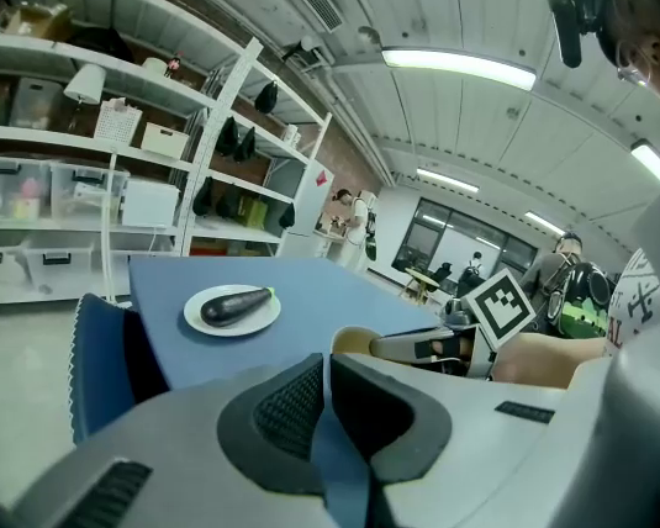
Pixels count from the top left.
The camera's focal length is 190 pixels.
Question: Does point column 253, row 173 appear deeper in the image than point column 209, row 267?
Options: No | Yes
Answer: Yes

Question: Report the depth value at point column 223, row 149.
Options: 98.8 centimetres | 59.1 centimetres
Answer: 98.8 centimetres

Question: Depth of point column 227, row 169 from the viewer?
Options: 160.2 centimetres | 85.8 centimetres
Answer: 160.2 centimetres

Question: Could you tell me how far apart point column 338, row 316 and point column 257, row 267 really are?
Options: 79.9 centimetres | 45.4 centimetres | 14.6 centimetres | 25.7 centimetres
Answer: 25.7 centimetres

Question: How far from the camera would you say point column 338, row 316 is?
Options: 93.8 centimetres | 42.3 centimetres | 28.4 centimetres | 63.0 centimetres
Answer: 42.3 centimetres

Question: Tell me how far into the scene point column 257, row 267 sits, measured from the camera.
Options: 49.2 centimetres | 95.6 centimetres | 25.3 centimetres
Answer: 49.2 centimetres

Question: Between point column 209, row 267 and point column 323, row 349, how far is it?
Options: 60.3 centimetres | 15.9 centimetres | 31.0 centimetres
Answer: 31.0 centimetres

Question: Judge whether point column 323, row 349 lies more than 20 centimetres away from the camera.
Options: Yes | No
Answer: Yes

